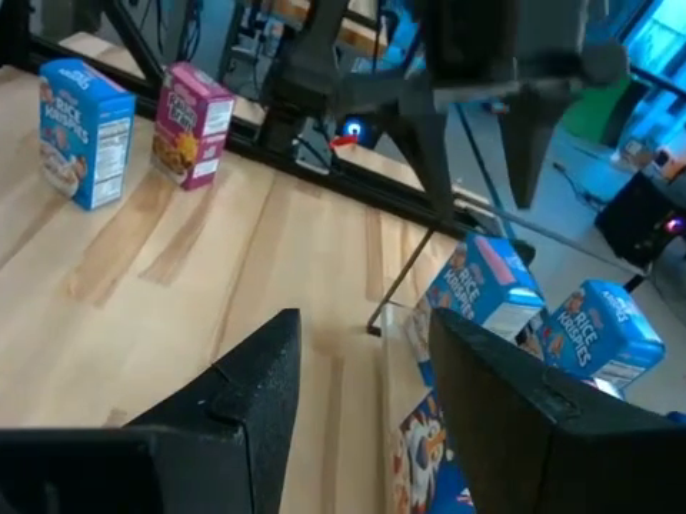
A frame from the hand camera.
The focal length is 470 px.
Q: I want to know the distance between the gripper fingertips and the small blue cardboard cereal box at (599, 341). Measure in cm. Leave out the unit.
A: 33.7
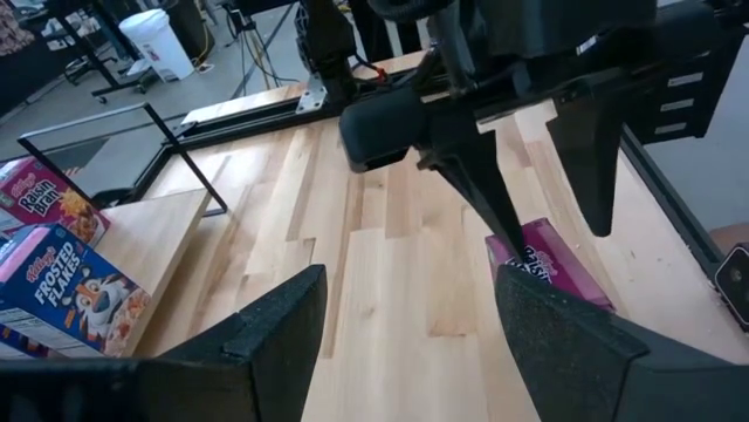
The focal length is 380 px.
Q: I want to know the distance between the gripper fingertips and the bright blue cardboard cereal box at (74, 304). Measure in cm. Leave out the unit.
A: 35.0
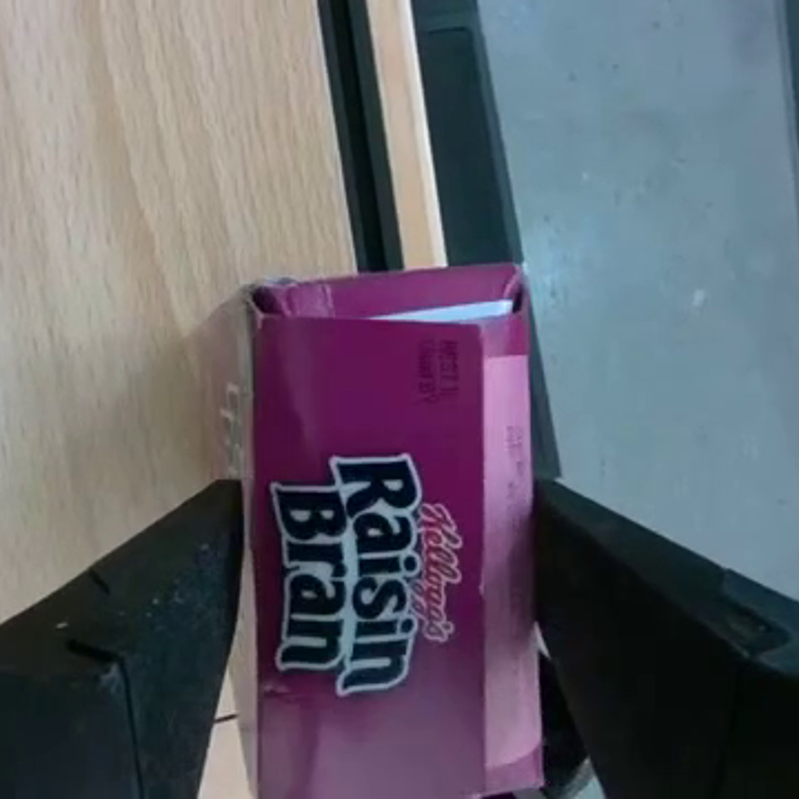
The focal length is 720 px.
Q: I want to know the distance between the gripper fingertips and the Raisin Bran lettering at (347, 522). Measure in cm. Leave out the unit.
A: 1.9
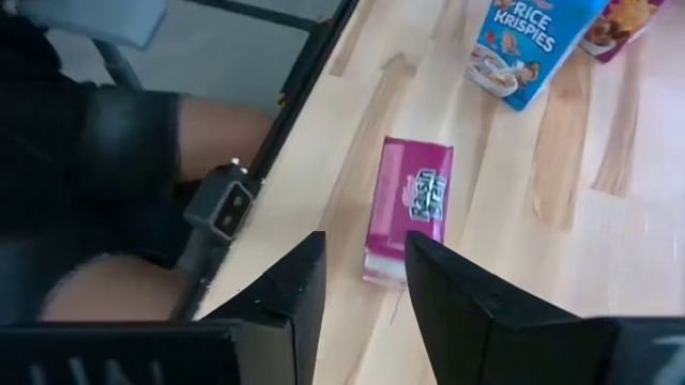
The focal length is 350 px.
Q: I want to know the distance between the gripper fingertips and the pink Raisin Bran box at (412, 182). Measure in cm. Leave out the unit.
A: 8.9
